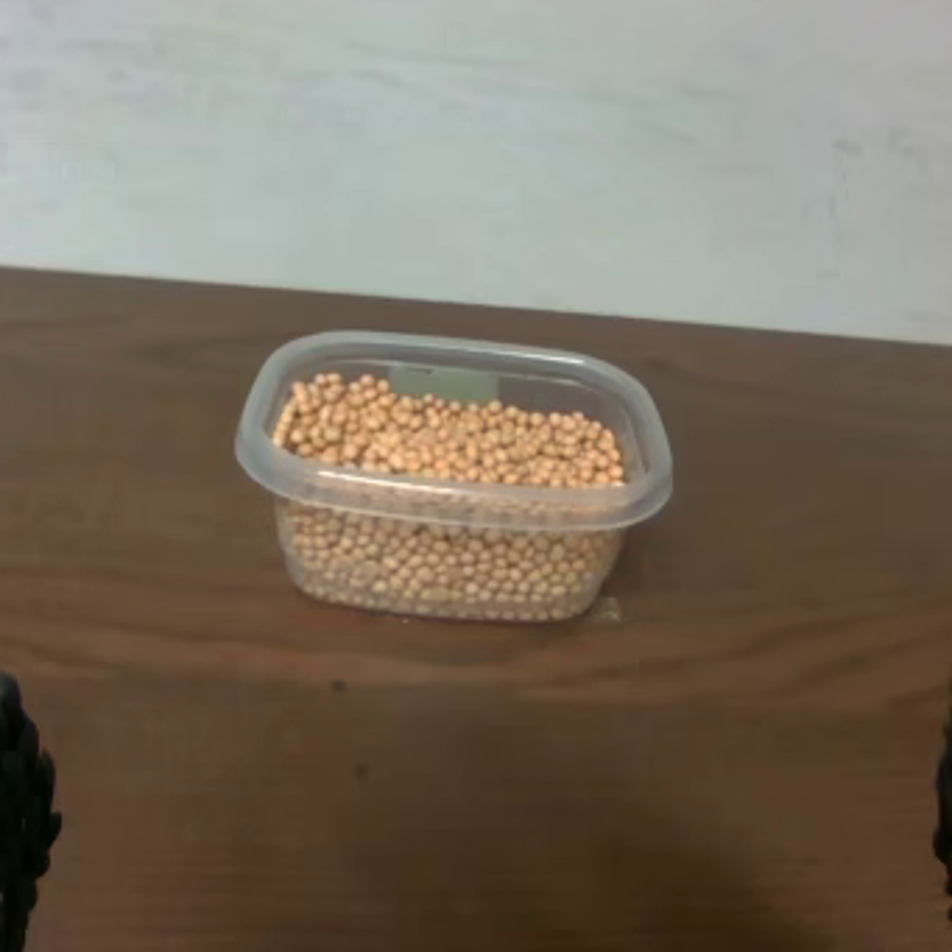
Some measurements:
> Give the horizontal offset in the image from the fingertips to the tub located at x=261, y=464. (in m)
Something like 0.074 m to the left.
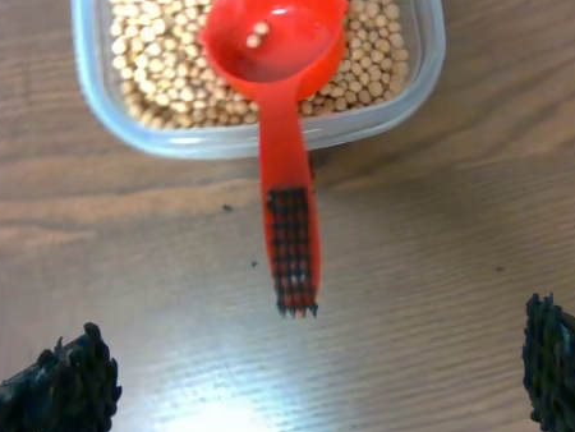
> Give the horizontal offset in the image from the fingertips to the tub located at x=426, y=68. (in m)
Something like 0.053 m to the right.
